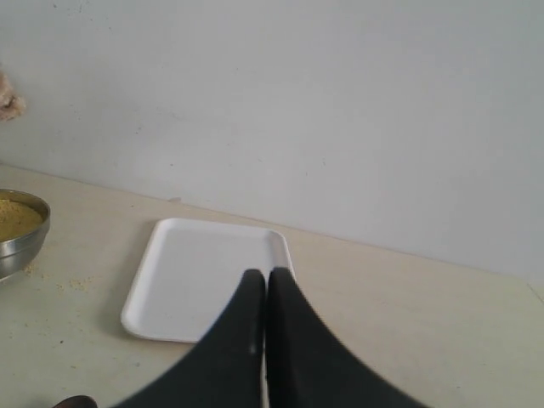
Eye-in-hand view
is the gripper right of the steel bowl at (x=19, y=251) Yes.
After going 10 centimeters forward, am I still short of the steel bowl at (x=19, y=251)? Yes.
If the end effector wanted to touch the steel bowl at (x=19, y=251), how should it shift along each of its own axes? 25.5 centimeters to the left, 14.3 centimeters down and 28.7 centimeters forward.
